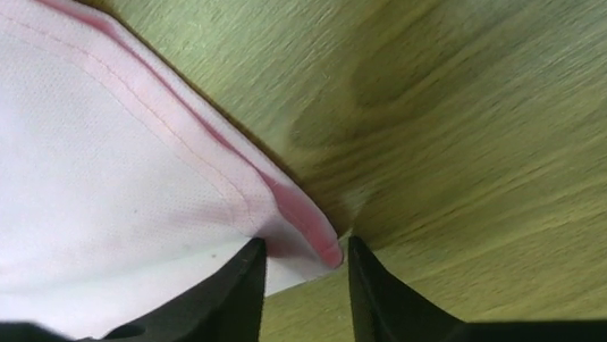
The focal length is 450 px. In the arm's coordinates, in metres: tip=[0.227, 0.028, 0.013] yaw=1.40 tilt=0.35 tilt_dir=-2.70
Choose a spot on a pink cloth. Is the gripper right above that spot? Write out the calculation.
Pink cloth: pixel (109, 191)
Where the gripper would land: (304, 247)
Error right in the image ≈ -0.069 m
Error up in the image ≈ 0.014 m
Image right, in the arm's axes = (cos(yaw), sin(yaw)) = (cos(1.40), sin(1.40)) = (0.170, 0.985)
Image up, in the arm's axes = (-sin(yaw), cos(yaw)) = (-0.985, 0.170)
Move = error right * image right + error up * image up = -0.069 * (0.170, 0.985) + 0.014 * (-0.985, 0.170) = (-0.026, -0.066) m
New position = tip + move = (0.227, 0.028) + (-0.026, -0.066) = (0.201, -0.038) m
Distance to move = sqrt((-0.026)^2 + (-0.066)^2) = 0.071 m
Lined up (within 0.02 m)? 0.071 >= 0.02, so no
